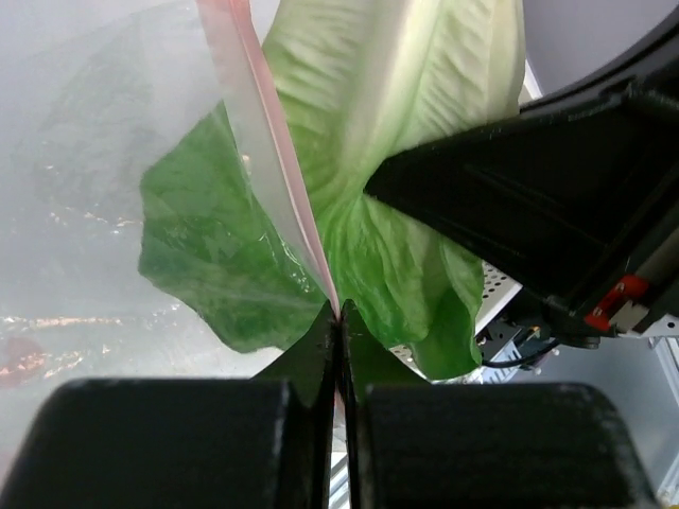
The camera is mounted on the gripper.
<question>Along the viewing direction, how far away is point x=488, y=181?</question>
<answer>12.4 centimetres</answer>
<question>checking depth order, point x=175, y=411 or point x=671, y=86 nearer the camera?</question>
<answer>point x=175, y=411</answer>
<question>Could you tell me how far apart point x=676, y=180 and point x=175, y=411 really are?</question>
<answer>12.7 centimetres</answer>
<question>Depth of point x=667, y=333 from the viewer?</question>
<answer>10.9 centimetres</answer>
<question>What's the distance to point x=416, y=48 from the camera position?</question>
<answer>11.0 centimetres</answer>
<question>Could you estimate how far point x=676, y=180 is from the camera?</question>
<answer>10.4 centimetres</answer>
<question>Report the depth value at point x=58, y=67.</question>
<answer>32.0 centimetres</answer>
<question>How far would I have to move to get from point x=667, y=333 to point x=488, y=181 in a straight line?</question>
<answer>6.4 centimetres</answer>
